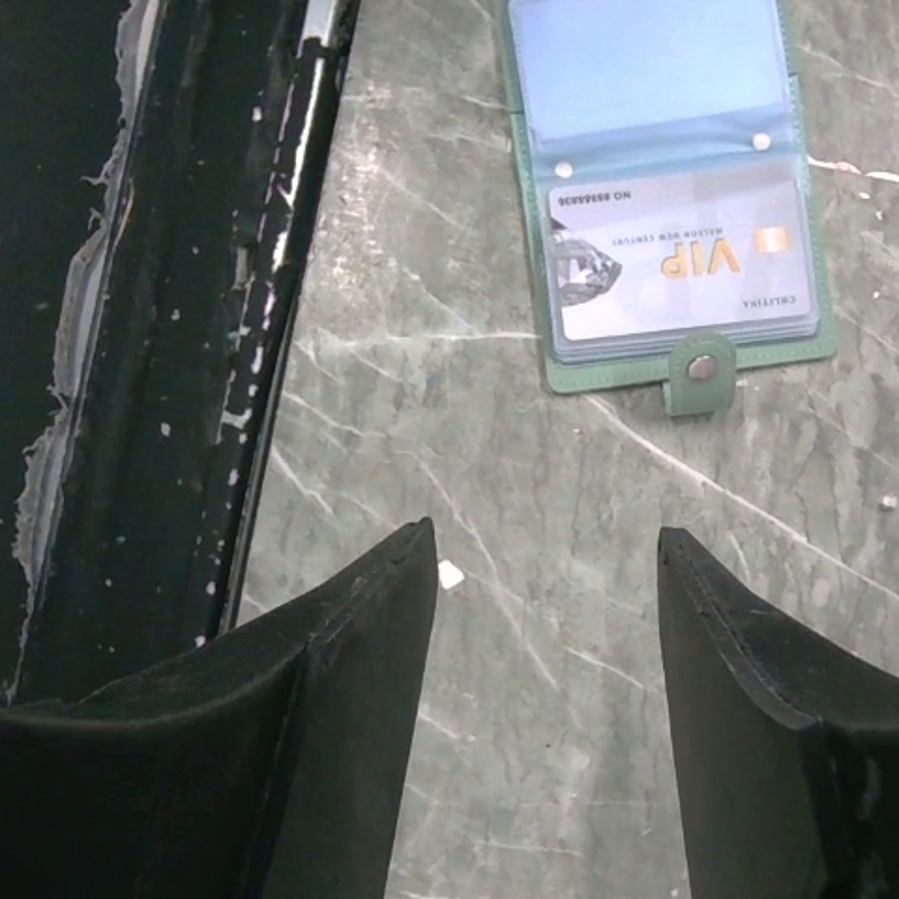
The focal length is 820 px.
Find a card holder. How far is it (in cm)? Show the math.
Pixel: (654, 92)
Opposite edges: (524, 216), (807, 179)
Size in pixels = √((807 − 524)² + (216 − 179)²) = 285 px
Physical size ≈ 10.0 cm
Distance = focal length × physical size / size in pixels = 820 × 10.0 / 285 = 28.8 cm
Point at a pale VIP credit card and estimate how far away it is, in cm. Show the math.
Pixel: (677, 253)
Opposite edges: (552, 265), (805, 239)
Size in pixels = √((805 − 552)² + (265 − 239)²) = 254 px
Physical size ≈ 8.8 cm
Distance = focal length × physical size / size in pixels = 820 × 8.8 / 254 = 28.4 cm
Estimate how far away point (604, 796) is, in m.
0.293
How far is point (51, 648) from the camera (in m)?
0.289
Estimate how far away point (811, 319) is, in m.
0.282
